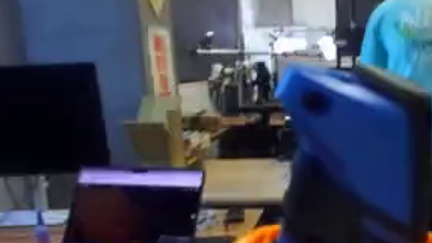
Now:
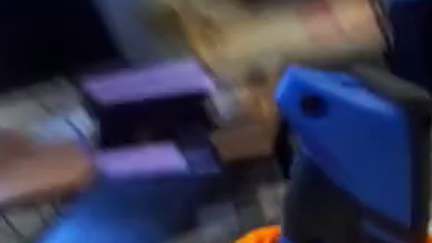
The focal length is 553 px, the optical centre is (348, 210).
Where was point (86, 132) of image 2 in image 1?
[50, 227]
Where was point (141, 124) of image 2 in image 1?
[119, 218]
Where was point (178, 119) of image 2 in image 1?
[159, 221]
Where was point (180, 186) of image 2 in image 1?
out of view
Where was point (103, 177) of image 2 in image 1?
out of view
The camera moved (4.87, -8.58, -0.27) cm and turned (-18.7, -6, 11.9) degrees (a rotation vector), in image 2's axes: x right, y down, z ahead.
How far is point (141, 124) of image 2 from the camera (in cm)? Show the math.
Match in image 1: (119, 218)
Lens distortion: small
Corrected for the turn = (119, 218) rotated by (18.7, 6, -11.9) degrees = (165, 79)
Disparity in y = 79 - 124 = -45 px
Pixels from centre = 79 - 210 = -131 px
Depth = (focal length * move down - pixels from centre * move ahead) / disparity = (553 * (-8.58) - (-131) * (-0.27)) / (-45) = (-4744.74 - 35.37) / (-45) = -4780.11 / (-45) = 106.2 cm
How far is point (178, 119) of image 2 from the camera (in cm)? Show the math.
Match in image 1: (159, 221)
Lens distortion: small
Corrected for the turn = (159, 221) rotated by (18.7, 6, -11.9) degrees = (204, 73)
Disparity in y = 73 - 119 = -46 px
Pixels from centre = 73 - 210 = -137 px
Depth = (focal length * move down - pixels from centre * move ahead) / disparity = (553 * (-8.58) - (-137) * (-0.27)) / (-46) = (-4744.74 - 36.99) / (-46) = -4781.73 / (-46) = 104.0 cm
